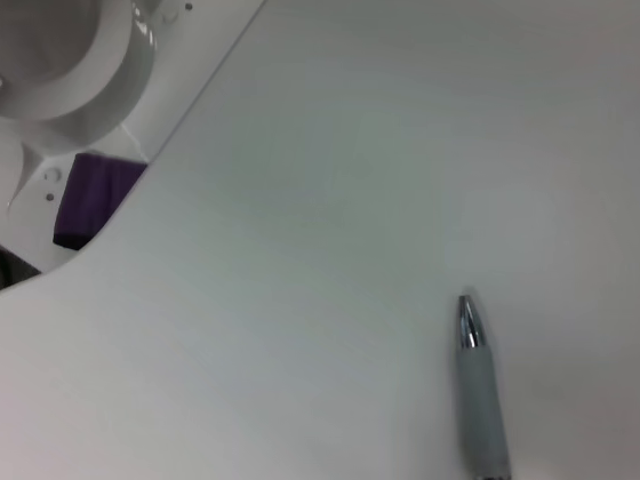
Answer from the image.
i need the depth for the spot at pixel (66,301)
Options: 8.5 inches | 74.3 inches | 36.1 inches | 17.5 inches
8.5 inches

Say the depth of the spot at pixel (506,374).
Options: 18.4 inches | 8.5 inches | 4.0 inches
8.5 inches

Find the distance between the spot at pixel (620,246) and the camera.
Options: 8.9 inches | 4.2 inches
8.9 inches

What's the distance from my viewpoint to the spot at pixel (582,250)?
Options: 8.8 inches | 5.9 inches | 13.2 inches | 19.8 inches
8.8 inches

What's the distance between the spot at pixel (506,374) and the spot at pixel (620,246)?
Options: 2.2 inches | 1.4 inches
2.2 inches

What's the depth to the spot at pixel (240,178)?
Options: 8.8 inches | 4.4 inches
8.8 inches

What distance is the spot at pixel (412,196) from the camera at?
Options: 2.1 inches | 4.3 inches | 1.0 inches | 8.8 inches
8.8 inches

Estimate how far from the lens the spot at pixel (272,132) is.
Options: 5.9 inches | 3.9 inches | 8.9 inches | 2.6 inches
8.9 inches

